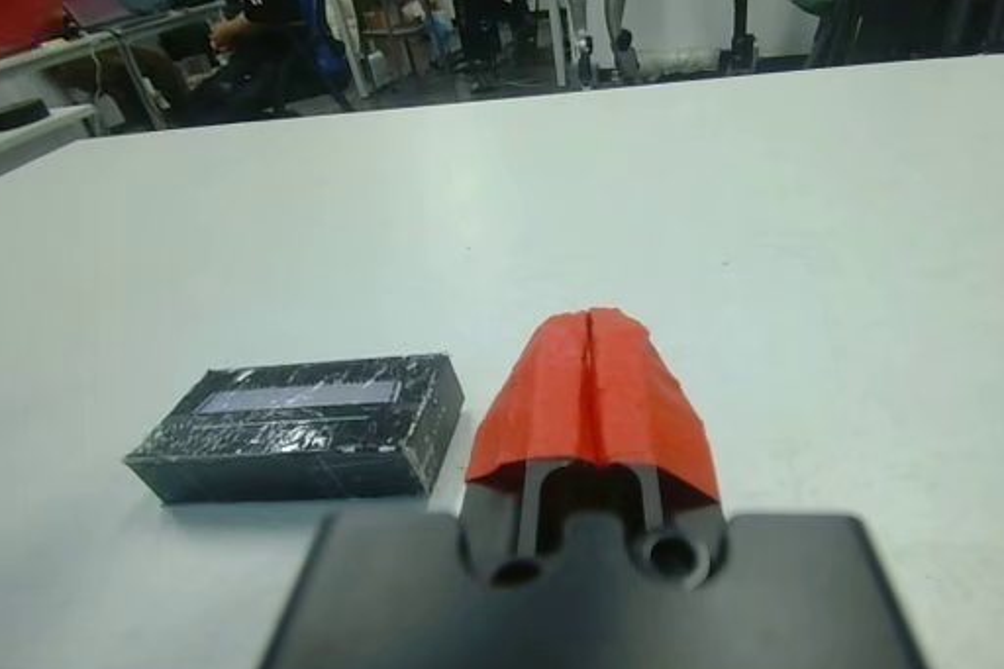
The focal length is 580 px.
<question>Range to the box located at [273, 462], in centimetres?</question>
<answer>21.3 cm.</answer>
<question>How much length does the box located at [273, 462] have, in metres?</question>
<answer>0.118 m.</answer>
